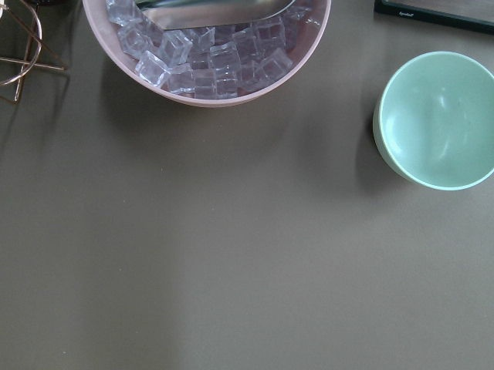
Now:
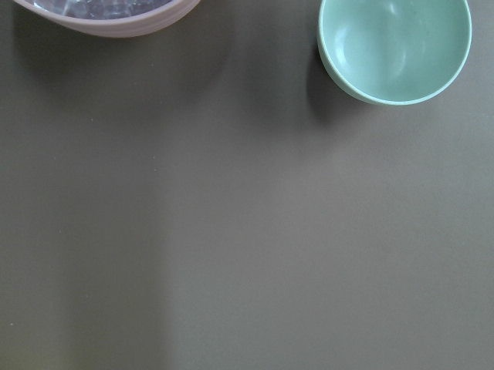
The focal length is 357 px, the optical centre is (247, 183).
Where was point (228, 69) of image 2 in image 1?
[287, 137]
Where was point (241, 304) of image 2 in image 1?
[277, 353]
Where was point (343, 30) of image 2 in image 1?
[396, 112]
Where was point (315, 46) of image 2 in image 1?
[368, 124]
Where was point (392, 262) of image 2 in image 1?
[419, 328]
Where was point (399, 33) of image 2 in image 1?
[443, 120]
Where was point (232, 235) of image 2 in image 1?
[276, 288]
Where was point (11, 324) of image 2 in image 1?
[66, 351]
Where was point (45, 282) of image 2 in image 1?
[101, 315]
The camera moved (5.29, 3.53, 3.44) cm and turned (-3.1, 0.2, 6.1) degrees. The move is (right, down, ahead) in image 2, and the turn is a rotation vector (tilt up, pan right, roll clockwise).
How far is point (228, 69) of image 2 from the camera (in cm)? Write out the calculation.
In image 1: (287, 137)
Lens distortion: small
Corrected for the turn = (287, 137) rotated by (3.1, -0.2, -6.1) degrees = (280, 113)
Disparity in x = 280 - 228 = 52 px
Pixels from centre = 280 - 247 = 33 px
Depth = (focal length * move right - pixels from centre * move ahead) / disparity = (357 * 5.29 - 33 * 3.44) / 52 = (1888.53 - 113.52) / 52 = 1775.01 / 52 = 34.1 cm
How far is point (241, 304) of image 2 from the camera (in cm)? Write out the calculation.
In image 1: (277, 353)
Lens distortion: small
Corrected for the turn = (277, 353) rotated by (3.1, -0.2, -6.1) degrees = (292, 326)
Disparity in x = 292 - 241 = 51 px
Pixels from centre = 292 - 247 = 45 px
Depth = (focal length * move right - pixels from centre * move ahead) / disparity = (357 * 5.29 - 45 * 3.44) / 51 = (1888.53 - 154.8) / 51 = 1733.73 / 51 = 34.0 cm
